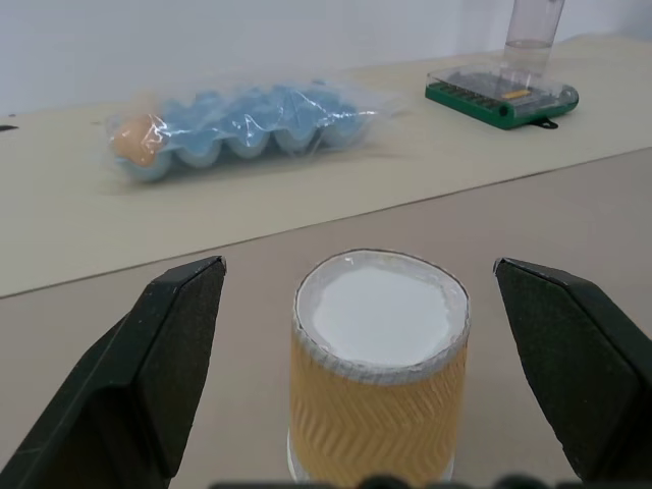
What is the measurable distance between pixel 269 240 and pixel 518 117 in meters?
0.318

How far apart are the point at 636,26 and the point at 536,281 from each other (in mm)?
1034

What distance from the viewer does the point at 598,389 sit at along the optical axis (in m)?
0.065

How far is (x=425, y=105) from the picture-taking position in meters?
0.512

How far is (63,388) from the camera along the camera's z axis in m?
0.058

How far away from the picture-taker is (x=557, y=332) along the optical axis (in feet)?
0.252

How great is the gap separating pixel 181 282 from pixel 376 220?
0.236 metres

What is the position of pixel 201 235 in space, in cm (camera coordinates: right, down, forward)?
(-9.1, -0.8, 29.4)

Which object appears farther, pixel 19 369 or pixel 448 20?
pixel 448 20

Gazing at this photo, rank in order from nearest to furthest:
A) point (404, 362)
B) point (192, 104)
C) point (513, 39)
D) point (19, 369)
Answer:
point (404, 362), point (19, 369), point (192, 104), point (513, 39)

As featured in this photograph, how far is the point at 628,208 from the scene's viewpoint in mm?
303

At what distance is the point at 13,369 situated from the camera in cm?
20.1

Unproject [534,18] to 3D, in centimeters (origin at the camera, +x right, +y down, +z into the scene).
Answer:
(29.1, -31.7, 54.9)

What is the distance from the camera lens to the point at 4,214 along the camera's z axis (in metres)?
0.327

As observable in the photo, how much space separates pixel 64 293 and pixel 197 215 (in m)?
0.107

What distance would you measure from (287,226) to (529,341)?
22.6 centimetres

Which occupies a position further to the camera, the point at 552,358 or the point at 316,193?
the point at 316,193

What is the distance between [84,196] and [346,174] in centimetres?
23.2

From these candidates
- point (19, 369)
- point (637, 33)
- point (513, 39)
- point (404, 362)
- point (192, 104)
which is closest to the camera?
point (404, 362)

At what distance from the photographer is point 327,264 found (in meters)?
0.135

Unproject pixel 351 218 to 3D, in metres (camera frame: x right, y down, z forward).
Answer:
(0.020, -0.021, 0.305)

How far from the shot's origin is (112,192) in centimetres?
35.1
